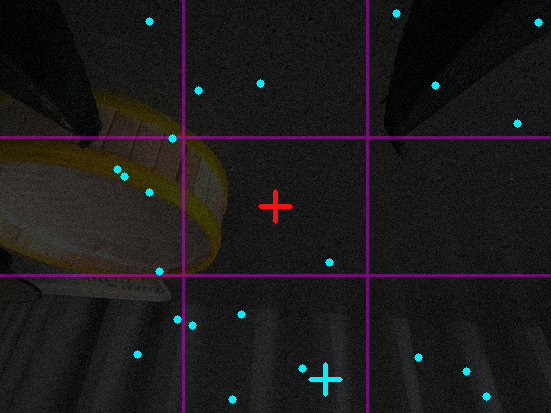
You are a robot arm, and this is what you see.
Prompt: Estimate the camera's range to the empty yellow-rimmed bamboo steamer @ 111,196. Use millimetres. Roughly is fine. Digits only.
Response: 314

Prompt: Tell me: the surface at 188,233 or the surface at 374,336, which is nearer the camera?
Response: surface at 188,233

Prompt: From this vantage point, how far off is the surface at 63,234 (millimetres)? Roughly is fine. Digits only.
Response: 369

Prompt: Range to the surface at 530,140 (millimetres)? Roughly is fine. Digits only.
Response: 269

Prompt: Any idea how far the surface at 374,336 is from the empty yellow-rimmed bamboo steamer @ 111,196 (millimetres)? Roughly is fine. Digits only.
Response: 622

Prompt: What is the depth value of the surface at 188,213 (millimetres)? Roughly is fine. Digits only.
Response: 260

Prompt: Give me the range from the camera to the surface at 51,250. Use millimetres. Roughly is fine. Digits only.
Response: 363

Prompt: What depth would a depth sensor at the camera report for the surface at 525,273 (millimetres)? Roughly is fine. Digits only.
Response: 509

